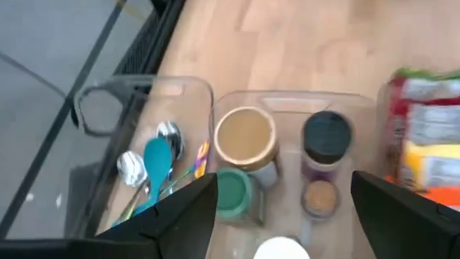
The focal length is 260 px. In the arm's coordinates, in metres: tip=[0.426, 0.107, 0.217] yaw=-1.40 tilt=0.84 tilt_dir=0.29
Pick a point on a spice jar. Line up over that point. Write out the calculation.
Spice jar: at (325, 131)
Spot straight below the gripper: (292, 238)
Offset right in the image: about 0.035 m
Offset up in the image: about 0.074 m
Image right, in the arm's axes = (cos(yaw), sin(yaw)) = (cos(-1.40), sin(-1.40)) = (0.170, -0.985)
Image up, in the arm's axes = (-sin(yaw), cos(yaw)) = (0.985, 0.170)
Move = offset right * image right + offset up * image up = 0.035 * (0.170, -0.985) + 0.074 * (0.985, 0.170) = (0.079, -0.022) m
New position = tip + move = (0.426, 0.107) + (0.079, -0.022) = (0.505, 0.085) m
Distance to move = sqrt(0.079^2 + (-0.022)^2) = 0.082 m
Lined up before the move (within 0.02 m)? 0.082 >= 0.02, so no
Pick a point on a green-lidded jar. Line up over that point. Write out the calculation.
Green-lidded jar: at (241, 203)
Spot straight below the gripper: (292, 238)
Offset right in the image: about -0.040 m
Offset up in the image: about 0.016 m
Image right, in the arm's axes = (cos(yaw), sin(yaw)) = (cos(-1.40), sin(-1.40)) = (0.170, -0.985)
Image up, in the arm's axes = (-sin(yaw), cos(yaw)) = (0.985, 0.170)
Move = offset right * image right + offset up * image up = -0.040 * (0.170, -0.985) + 0.016 * (0.985, 0.170) = (0.009, 0.042) m
New position = tip + move = (0.426, 0.107) + (0.009, 0.042) = (0.435, 0.149) m
Distance to move = sqrt(0.009^2 + 0.042^2) = 0.043 m
Lined up before the move (within 0.02 m)? 0.043 >= 0.02, so no
